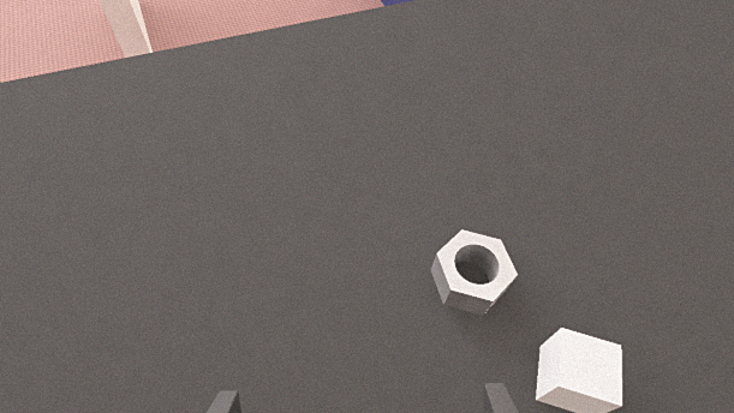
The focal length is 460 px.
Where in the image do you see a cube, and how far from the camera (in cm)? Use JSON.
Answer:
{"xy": [580, 373], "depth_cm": 20.8}

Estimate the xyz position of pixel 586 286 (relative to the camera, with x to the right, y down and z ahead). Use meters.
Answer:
(0.128, 0.047, 0.266)

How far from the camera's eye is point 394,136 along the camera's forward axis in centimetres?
32.6

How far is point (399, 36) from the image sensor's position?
392mm

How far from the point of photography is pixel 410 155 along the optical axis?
31.6cm

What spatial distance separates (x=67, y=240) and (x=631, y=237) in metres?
0.340

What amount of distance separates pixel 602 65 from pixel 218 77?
315mm

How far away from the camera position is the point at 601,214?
0.296 meters

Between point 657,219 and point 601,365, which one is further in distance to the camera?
point 657,219

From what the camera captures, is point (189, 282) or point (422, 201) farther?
point (422, 201)

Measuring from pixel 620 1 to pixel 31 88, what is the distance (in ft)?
1.688

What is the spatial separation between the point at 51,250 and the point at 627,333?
32.6cm

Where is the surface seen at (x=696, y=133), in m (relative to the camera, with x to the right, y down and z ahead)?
(0.249, -0.055, 0.344)

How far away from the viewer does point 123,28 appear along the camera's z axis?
4.030 feet

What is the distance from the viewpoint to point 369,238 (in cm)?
27.7

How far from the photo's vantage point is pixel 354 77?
0.359 m

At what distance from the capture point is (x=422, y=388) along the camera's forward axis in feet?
0.750

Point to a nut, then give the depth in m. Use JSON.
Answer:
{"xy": [479, 256], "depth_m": 0.262}
